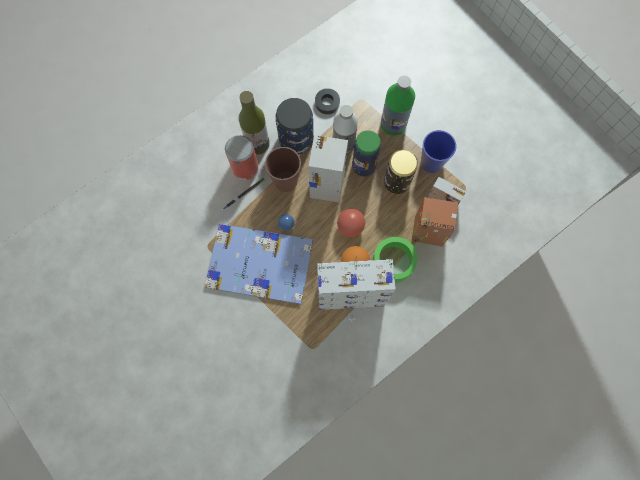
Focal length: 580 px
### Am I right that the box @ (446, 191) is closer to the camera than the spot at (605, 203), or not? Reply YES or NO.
YES

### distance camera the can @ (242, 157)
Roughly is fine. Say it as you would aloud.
four feet

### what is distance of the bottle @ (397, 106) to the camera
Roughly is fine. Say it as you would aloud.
four feet

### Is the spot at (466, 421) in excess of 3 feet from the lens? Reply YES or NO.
YES

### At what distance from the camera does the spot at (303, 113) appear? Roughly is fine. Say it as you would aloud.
four feet

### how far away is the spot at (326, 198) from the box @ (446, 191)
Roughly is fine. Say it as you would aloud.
one foot

